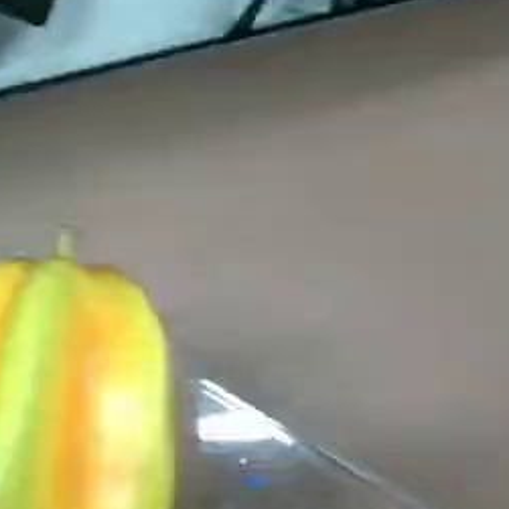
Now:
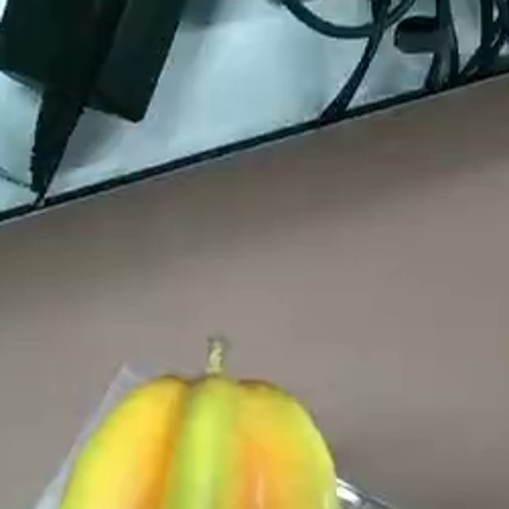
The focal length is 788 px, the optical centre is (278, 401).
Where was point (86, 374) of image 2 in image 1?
out of view
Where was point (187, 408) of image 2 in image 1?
[25, 285]
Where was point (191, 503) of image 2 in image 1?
[19, 370]
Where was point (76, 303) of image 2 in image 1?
out of view
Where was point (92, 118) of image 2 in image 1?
out of view
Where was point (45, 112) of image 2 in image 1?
out of view
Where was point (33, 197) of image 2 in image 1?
out of view
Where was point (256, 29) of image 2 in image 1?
out of view
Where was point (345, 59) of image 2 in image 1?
out of view
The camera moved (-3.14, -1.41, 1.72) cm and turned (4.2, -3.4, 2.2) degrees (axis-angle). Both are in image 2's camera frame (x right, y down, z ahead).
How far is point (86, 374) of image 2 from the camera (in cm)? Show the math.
Match in image 1: out of view, so can't triangulate
Depth by eye ≈ 39.0 cm
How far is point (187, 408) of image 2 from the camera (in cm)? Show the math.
Match in image 1: (25, 285)
Lens distortion: small
Corrected for the turn = (25, 285) rotated by (-4.2, 3.4, -2.2) degrees = (74, 354)
Disparity in x = 74 - 187 = -113 px
Pixels from centre = 74 - 278 = -204 px
Depth = (focal length · move right - pixels from centre · move ahead) / disparity = (788 · (-3.14) - (-204) · 1.72) / (-113) = (-2474.32 - (-350.88)) / (-113) = -2123.44 / (-113) = 18.8 cm
